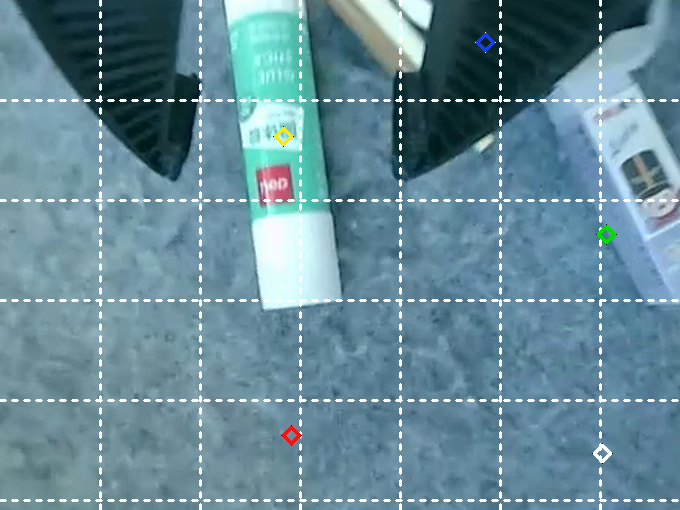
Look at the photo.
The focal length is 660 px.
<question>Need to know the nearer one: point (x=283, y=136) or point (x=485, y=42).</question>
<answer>point (x=485, y=42)</answer>
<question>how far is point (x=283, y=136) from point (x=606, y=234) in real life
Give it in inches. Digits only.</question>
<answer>3.5</answer>
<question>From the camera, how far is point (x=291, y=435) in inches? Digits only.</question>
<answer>6.8</answer>
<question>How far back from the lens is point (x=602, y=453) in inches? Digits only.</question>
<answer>6.9</answer>
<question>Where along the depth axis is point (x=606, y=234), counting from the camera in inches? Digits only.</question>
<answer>6.9</answer>
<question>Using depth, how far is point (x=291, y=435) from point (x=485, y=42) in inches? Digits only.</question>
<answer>4.5</answer>
